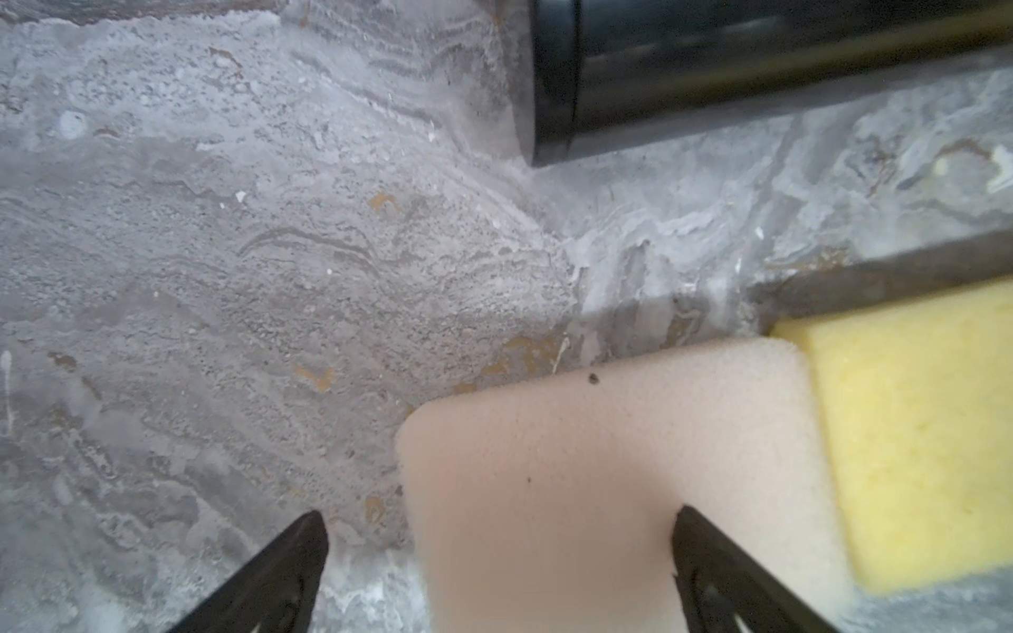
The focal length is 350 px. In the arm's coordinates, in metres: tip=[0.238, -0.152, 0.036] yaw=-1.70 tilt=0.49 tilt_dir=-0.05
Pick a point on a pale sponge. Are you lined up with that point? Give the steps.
Pale sponge: pixel (913, 365)
Where the gripper would land: (501, 485)
Gap right in the picture ≈ 0.109 m
Gap up in the picture ≈ 0.040 m
Picture right, in the arm's axes = (cos(yaw), sin(yaw)) = (cos(-1.70), sin(-1.70)) = (-0.129, -0.992)
Picture up, in the arm's axes = (-sin(yaw), cos(yaw)) = (0.992, -0.129)
Move = gap right × picture right + gap up × picture up = 0.109 × (-0.129, -0.992) + 0.040 × (0.992, -0.129) = (0.026, -0.113) m
Target = tip + move = (0.238, -0.152) + (0.026, -0.113) = (0.264, -0.265) m
Distance to move = √(0.026² + (-0.113)²) = 0.116 m
Lined up (within 0.02 m)? 0.116 ≥ 0.02, so no
